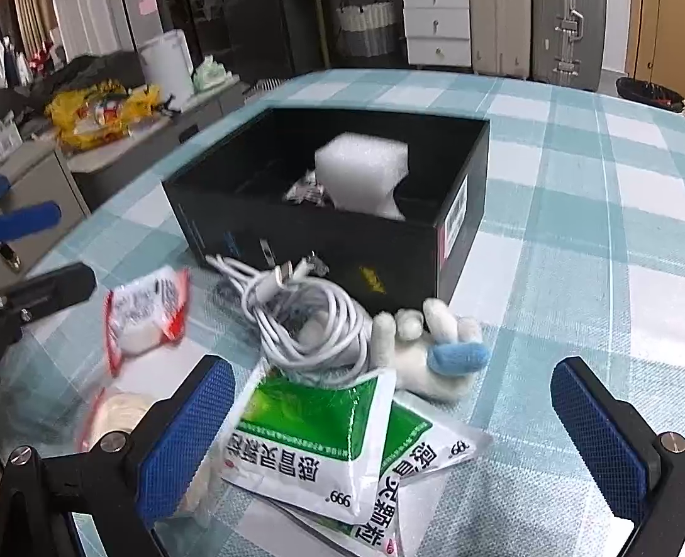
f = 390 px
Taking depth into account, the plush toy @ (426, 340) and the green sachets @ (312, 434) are 6.4 cm apart.
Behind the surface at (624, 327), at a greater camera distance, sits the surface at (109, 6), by 214.6 cm.
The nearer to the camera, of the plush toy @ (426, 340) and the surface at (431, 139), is the plush toy @ (426, 340).
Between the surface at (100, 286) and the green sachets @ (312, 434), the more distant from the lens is the surface at (100, 286).
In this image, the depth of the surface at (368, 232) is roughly 16.3 cm.
